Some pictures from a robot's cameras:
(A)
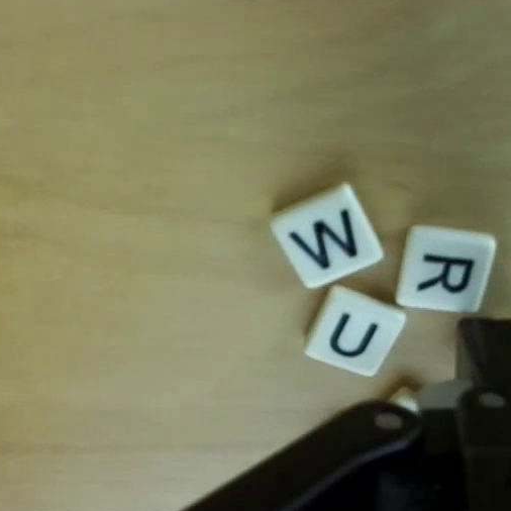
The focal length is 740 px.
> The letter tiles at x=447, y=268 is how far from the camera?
15.9 centimeters
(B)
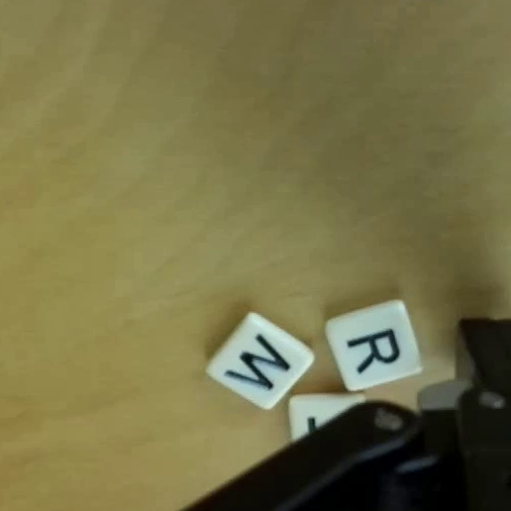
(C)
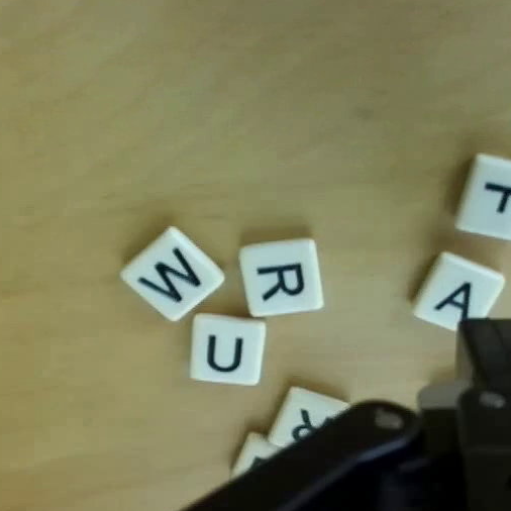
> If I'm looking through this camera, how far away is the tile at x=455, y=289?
18.9 centimeters
